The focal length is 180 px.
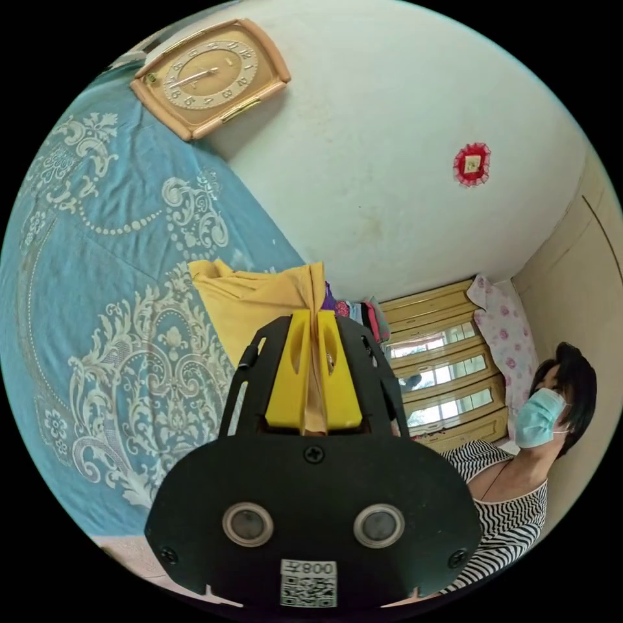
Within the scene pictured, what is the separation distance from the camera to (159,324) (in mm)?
274

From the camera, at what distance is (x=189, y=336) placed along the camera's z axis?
0.34 meters

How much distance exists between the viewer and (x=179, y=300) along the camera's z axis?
1.075 ft

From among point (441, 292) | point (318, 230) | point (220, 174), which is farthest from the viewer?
point (441, 292)

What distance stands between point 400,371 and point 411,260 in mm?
1236

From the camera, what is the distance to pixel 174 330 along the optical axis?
305 mm

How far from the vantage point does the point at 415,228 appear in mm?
1041

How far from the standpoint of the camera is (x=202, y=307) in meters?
0.39

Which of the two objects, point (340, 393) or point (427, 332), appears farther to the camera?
point (427, 332)

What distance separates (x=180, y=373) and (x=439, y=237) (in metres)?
1.67

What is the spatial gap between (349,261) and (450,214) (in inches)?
32.56

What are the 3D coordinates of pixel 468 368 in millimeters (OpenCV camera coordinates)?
(1813, 614, 1589)

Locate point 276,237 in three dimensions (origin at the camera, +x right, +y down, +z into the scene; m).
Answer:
(-0.190, -0.403, 0.877)

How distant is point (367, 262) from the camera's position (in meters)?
1.39

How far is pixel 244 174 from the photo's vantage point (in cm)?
61.9

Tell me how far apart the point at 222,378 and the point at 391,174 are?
1.08 m

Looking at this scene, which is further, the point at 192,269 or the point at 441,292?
the point at 441,292

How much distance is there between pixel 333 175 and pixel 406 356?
194.0cm

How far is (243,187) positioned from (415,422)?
2494 mm

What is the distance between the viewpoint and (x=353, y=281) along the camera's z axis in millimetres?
1626

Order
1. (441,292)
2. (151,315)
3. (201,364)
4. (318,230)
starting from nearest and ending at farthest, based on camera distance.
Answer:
(151,315) → (201,364) → (318,230) → (441,292)

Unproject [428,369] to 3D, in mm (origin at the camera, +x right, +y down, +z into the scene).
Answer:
(1330, 614, 1786)

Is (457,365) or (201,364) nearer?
(201,364)
